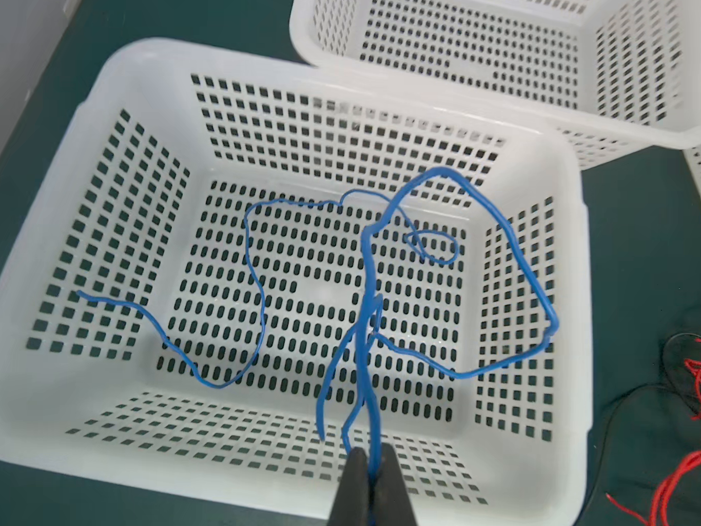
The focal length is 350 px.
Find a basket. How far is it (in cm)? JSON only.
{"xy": [202, 130], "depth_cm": 30.0}
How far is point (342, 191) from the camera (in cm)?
33.5
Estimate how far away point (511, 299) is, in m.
0.274
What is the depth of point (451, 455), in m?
0.260
